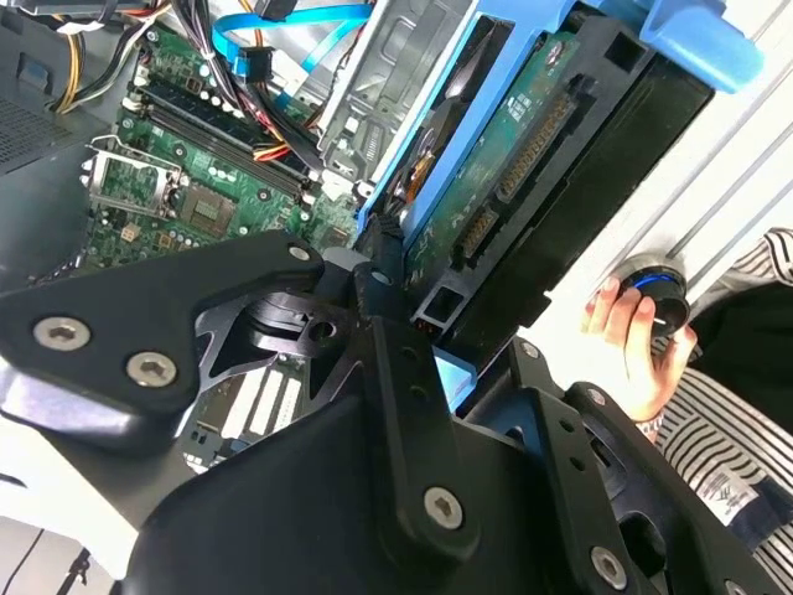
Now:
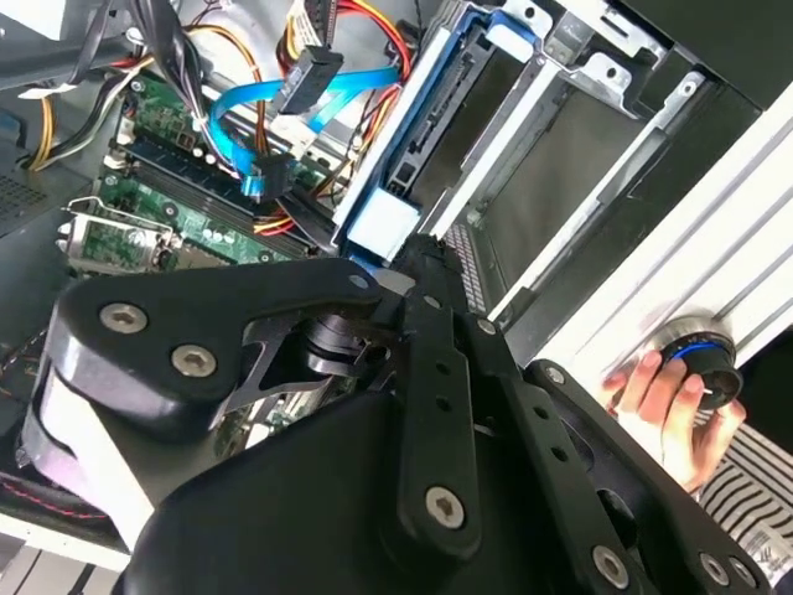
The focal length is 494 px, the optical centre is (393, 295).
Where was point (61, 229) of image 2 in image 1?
[84, 166]
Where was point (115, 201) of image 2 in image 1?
[131, 142]
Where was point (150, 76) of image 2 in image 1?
[163, 28]
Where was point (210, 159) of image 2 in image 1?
[215, 101]
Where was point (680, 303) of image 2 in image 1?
[637, 240]
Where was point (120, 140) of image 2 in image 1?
[137, 82]
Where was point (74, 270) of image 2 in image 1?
[93, 210]
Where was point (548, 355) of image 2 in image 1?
hidden
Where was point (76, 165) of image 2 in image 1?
[96, 111]
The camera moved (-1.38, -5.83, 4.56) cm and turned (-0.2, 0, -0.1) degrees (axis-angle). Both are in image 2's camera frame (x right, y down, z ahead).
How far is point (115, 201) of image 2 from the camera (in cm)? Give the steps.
In image 1: (131, 142)
Lens distortion: small
Without the rotation = (131, 142) rotated by (0.2, 0, 0.1) degrees = (131, 140)
Shift in y = 140 - 201 = -61 px
Pixels from centre = 140 - 295 = -155 px
Depth = (focal length * move down - pixels from centre * move ahead) / shift = (494 * (-5.83) - (-155) * 4.56) / (-61) = (-2880.02 - (-706.8)) / (-61) = -2173.22 / (-61) = 35.6 cm
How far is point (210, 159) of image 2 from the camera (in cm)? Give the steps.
In image 1: (215, 101)
Lens distortion: small
Without the rotation = (215, 101) rotated by (0.2, 0, 0.1) degrees = (215, 99)
Shift in y = 99 - 159 = -60 px
Pixels from centre = 99 - 295 = -196 px
Depth = (focal length * move down - pixels from centre * move ahead) / shift = (494 * (-5.83) - (-196) * 4.56) / (-60) = (-2880.02 - (-893.76)) / (-60) = -1986.26 / (-60) = 33.1 cm
